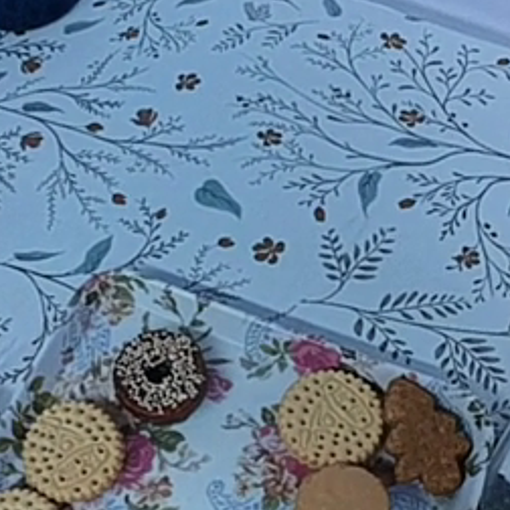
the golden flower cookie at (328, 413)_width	4.5 centimetres
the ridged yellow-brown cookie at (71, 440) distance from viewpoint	28.4 centimetres
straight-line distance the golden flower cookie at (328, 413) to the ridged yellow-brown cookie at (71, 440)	11.7 centimetres
